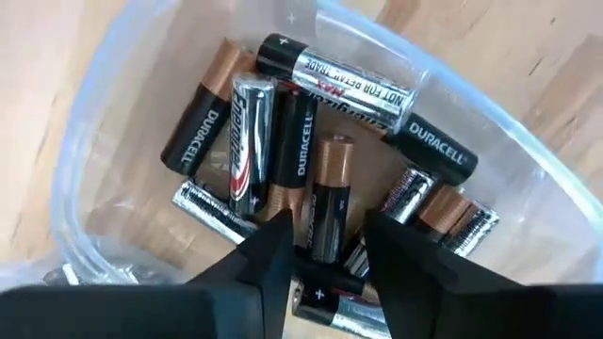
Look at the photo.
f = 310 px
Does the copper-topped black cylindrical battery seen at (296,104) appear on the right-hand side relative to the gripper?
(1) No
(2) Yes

(1) No

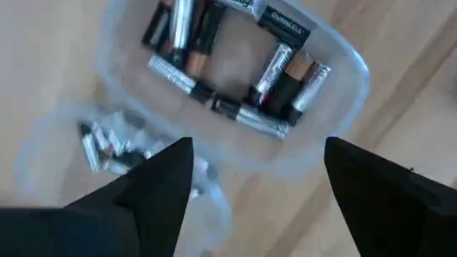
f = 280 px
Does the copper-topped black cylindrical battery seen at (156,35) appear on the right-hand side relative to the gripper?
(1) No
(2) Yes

(1) No

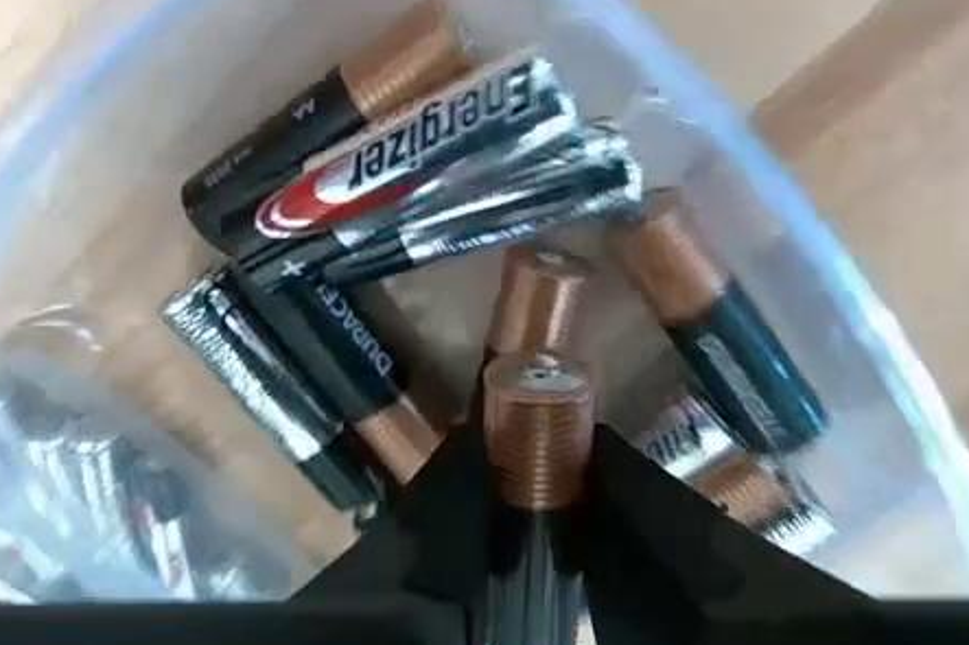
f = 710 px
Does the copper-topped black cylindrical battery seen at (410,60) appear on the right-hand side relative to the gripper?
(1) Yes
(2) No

(2) No

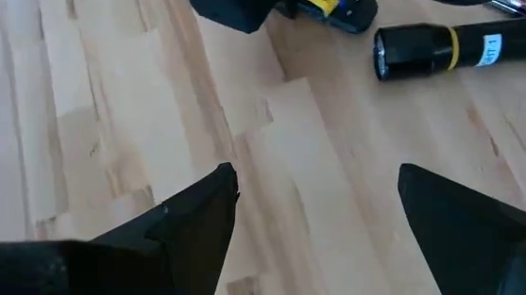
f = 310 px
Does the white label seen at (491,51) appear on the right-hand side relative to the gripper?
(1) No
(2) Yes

(2) Yes

